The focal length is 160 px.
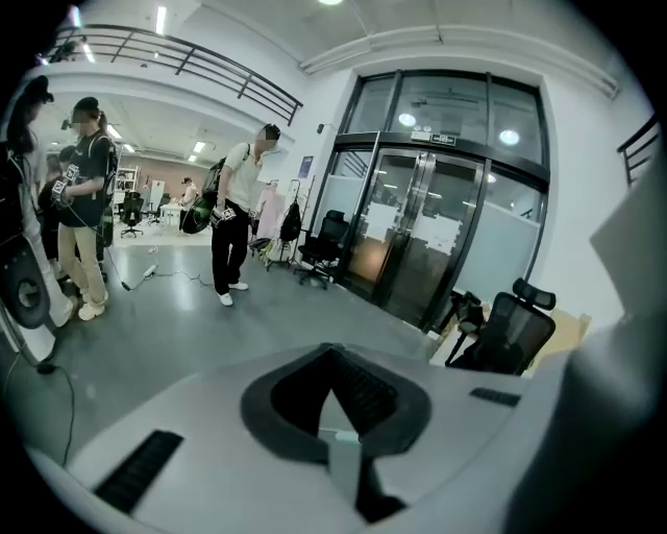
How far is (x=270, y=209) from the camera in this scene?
2.509 metres

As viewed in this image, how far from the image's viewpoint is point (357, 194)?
8.318 feet

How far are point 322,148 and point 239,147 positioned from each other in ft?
6.629

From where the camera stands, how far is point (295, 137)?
2864 mm

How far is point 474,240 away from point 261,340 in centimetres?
264.6

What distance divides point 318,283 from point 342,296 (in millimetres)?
478

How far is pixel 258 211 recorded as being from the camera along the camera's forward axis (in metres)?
2.558

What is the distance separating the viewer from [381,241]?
237.2cm

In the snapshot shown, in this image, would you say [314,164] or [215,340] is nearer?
[215,340]

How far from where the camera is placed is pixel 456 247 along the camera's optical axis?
5.792 feet

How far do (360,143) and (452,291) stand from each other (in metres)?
2.844

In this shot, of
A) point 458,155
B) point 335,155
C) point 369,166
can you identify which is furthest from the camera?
point 335,155

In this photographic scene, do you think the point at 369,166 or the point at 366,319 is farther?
the point at 369,166

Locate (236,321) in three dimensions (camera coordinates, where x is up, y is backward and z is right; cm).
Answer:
(-47.3, -118.5, -84.3)

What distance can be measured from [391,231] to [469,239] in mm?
1101

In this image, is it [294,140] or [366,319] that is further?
[294,140]

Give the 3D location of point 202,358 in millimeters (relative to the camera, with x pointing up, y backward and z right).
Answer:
(-591, -753, -848)

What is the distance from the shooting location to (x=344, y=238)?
262.9 centimetres

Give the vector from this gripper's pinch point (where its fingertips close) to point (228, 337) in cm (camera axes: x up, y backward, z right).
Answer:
(-48.3, -89.6, -80.8)

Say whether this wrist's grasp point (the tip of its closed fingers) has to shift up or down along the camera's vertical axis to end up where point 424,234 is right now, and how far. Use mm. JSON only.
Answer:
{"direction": "up", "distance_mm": 513}

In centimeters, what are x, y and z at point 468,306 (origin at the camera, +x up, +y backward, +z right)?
(-45.9, -148.0, 156.9)

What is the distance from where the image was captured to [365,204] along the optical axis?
8.183 ft

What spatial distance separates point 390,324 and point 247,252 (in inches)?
109.64

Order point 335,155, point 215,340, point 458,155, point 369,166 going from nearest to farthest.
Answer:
point 215,340
point 458,155
point 369,166
point 335,155

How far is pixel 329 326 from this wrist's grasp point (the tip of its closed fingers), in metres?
1.568

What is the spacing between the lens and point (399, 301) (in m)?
2.243

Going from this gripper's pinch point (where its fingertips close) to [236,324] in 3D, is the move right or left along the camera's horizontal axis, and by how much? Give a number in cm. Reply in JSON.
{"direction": "left", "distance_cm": 83.1}
